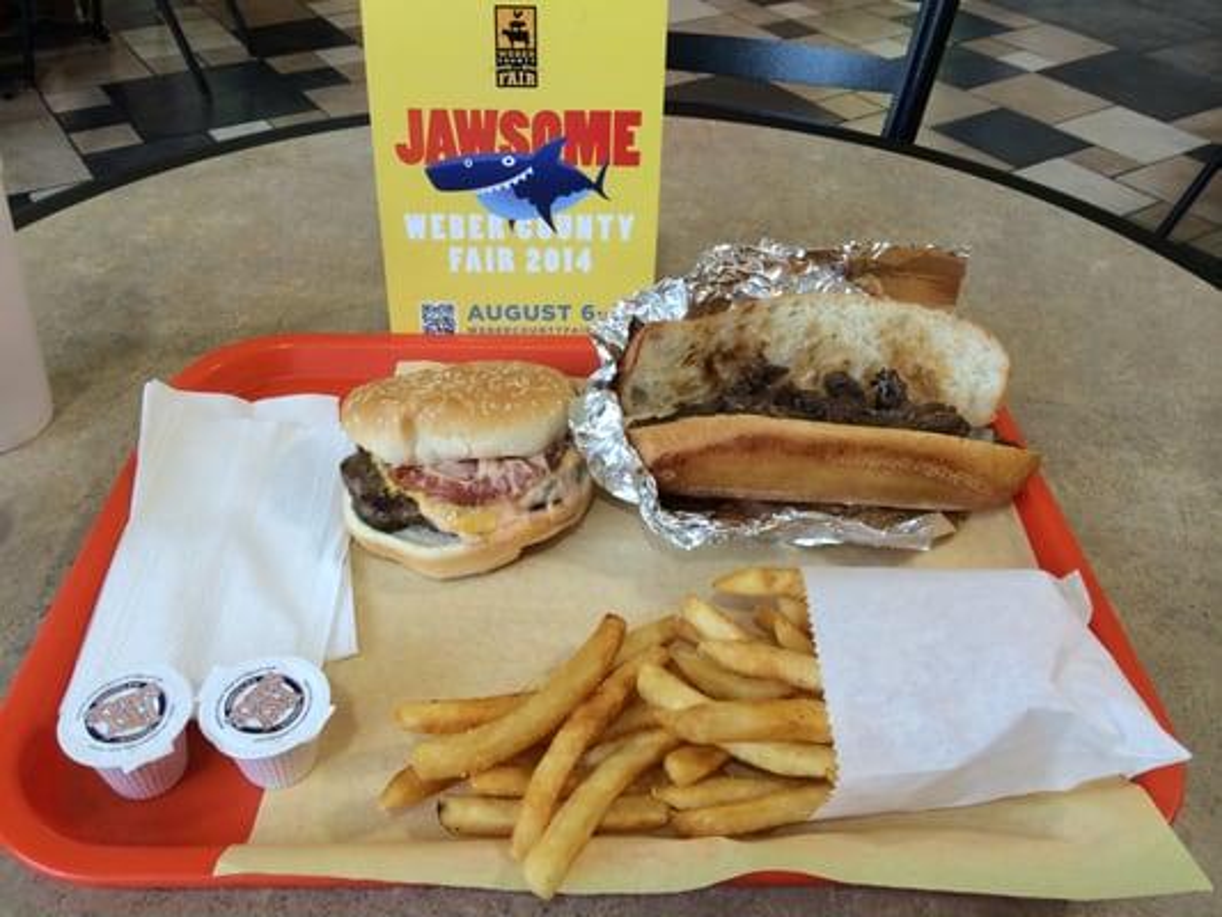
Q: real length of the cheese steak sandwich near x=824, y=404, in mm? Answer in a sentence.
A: It comes to about 197 mm.
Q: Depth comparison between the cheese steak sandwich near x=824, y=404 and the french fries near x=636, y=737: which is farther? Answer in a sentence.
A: The cheese steak sandwich sits farther back.
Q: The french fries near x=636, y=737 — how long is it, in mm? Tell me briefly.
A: Best guess, 167 mm.
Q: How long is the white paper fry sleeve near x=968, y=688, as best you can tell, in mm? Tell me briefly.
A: Roughly 140 mm.
